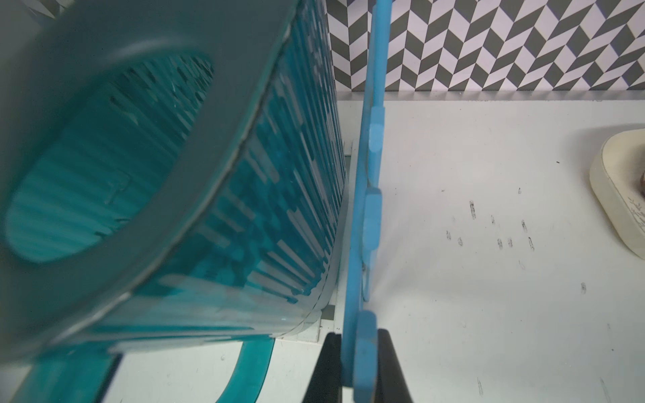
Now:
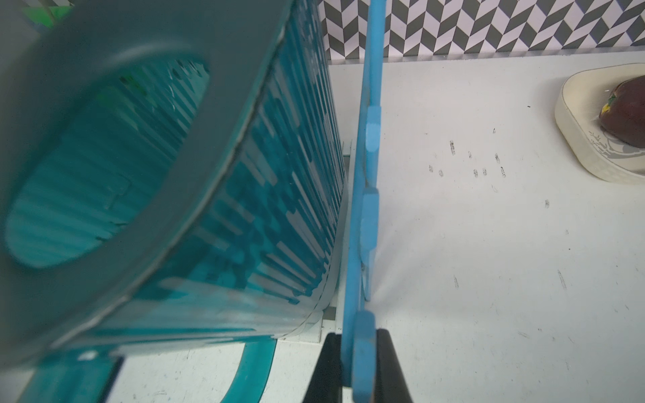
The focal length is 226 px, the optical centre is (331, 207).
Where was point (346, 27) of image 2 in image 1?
[354, 60]
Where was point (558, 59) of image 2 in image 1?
[589, 106]
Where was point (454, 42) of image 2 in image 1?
[472, 79]
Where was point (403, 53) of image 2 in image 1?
[415, 88]
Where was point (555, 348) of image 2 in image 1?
out of view
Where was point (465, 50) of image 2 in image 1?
[483, 88]
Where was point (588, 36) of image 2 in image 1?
[619, 78]
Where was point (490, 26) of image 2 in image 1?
[513, 65]
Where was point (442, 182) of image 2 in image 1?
[462, 253]
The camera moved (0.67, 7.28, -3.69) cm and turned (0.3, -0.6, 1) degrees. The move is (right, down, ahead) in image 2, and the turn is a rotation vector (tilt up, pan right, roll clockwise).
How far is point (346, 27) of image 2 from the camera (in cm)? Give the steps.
Same point in image 1: (354, 60)
Lens distortion: small, but non-square pixels can throw off triangulation
Depth by eye ≈ 35.3 cm
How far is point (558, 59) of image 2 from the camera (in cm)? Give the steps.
Same point in image 1: (589, 106)
Lens distortion: small, but non-square pixels can throw off triangulation
Depth by eye ≈ 34.7 cm
